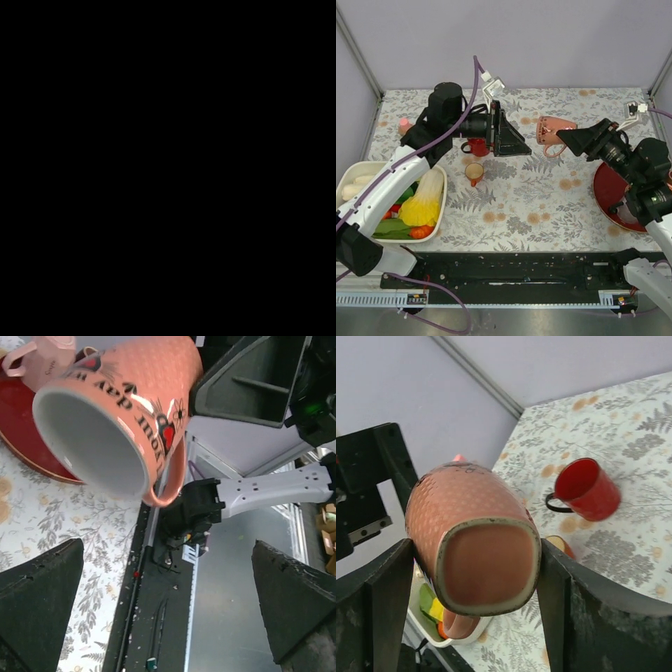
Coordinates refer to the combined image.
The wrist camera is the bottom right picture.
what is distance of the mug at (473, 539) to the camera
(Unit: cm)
11.1
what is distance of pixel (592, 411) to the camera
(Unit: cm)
74.9
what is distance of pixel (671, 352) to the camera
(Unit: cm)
61.4
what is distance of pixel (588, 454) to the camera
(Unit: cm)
68.1
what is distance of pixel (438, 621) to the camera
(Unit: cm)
62.8
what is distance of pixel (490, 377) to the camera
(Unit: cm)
93.7
